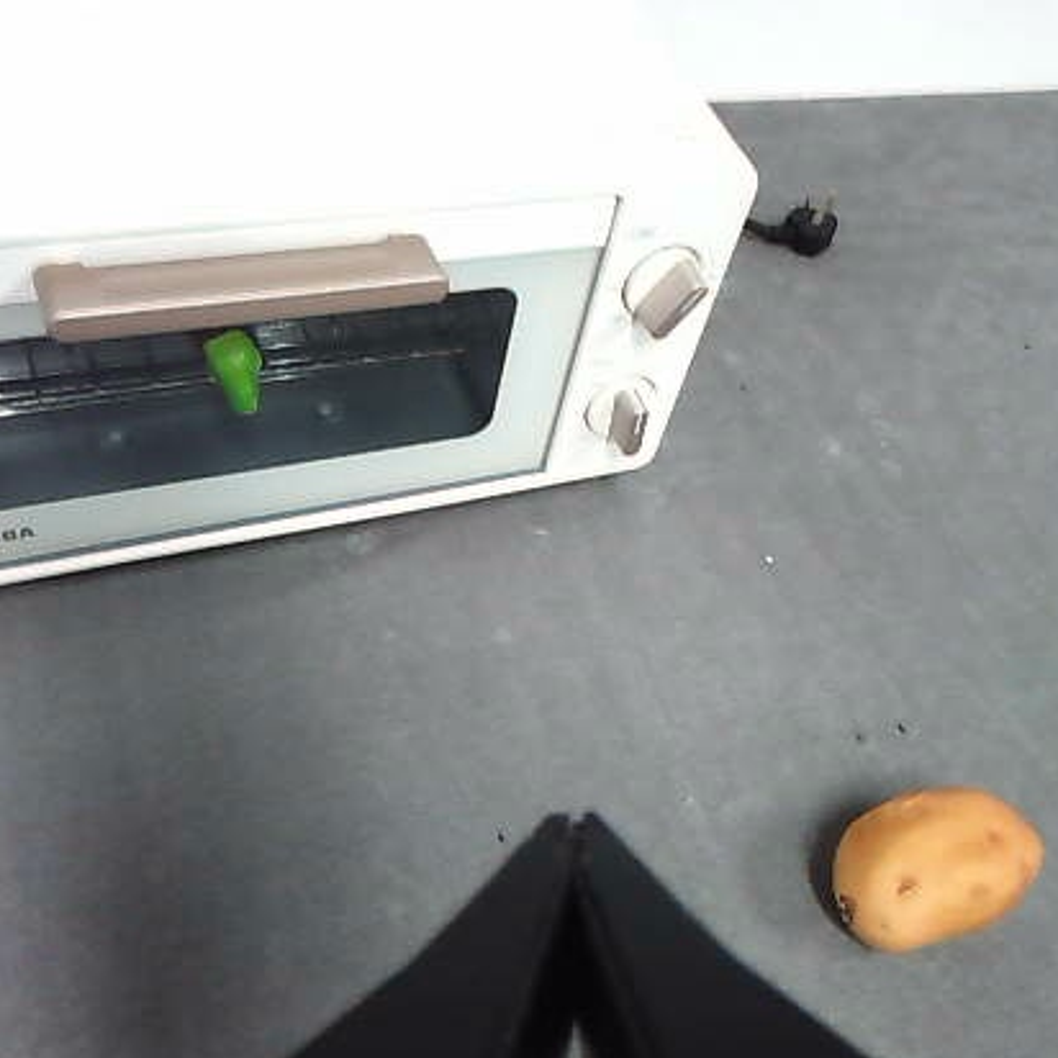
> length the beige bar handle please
13 cm
